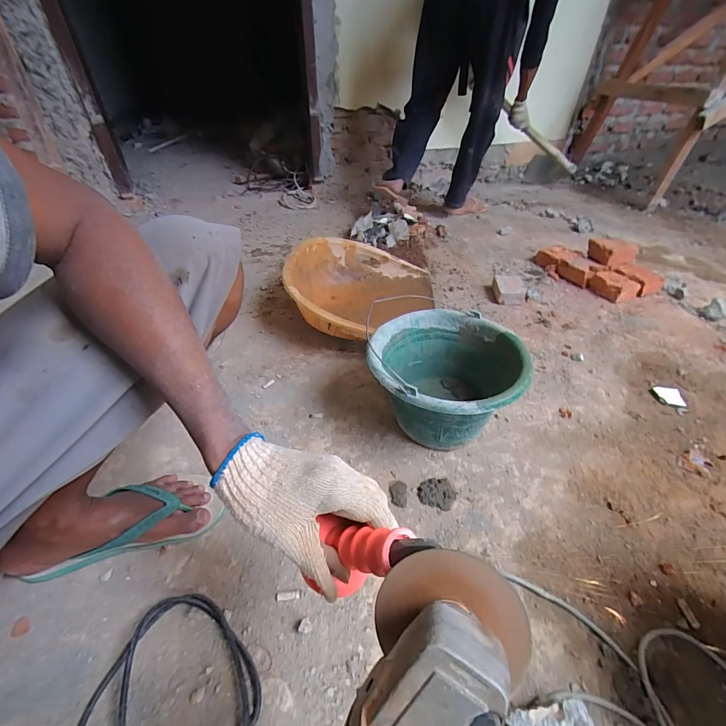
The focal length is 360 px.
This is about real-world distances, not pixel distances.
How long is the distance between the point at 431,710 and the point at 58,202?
402 millimetres

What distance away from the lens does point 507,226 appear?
1.314 m

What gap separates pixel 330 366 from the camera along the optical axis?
81.8cm

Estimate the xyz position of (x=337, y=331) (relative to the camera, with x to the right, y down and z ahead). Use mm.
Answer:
(-58, -73, 799)

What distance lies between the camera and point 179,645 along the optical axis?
0.445 m

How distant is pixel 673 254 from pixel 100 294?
1.523 metres

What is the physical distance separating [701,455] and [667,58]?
157.5cm

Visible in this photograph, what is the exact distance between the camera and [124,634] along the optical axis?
0.445m

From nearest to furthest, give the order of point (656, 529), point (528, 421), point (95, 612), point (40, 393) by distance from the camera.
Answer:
point (40, 393)
point (95, 612)
point (656, 529)
point (528, 421)

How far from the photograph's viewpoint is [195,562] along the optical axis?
0.512 m

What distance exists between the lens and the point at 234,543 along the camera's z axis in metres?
0.539

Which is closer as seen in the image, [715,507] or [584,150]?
[715,507]

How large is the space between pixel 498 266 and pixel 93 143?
4.796ft

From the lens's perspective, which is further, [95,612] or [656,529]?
[656,529]

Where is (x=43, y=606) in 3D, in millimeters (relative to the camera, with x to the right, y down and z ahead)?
(-407, 309, 462)

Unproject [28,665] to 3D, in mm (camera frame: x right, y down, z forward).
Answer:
(-385, 347, 419)

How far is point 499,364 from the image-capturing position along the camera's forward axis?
64.0 cm

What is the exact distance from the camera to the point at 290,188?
1546 mm

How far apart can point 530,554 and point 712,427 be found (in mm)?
468

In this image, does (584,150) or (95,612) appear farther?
(584,150)

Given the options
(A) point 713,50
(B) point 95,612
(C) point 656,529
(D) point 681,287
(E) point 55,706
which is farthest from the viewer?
(A) point 713,50

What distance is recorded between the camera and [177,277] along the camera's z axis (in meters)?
0.352

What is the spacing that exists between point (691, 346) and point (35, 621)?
128.3 cm
